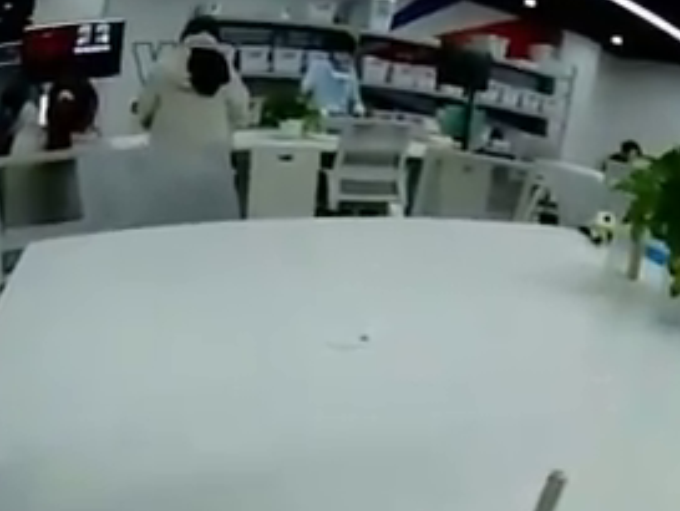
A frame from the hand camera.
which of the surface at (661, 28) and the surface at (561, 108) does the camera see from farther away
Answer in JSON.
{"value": "surface at (561, 108)"}
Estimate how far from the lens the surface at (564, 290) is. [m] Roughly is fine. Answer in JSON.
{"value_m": 0.9}
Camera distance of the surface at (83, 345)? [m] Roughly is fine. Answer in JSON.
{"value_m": 0.6}
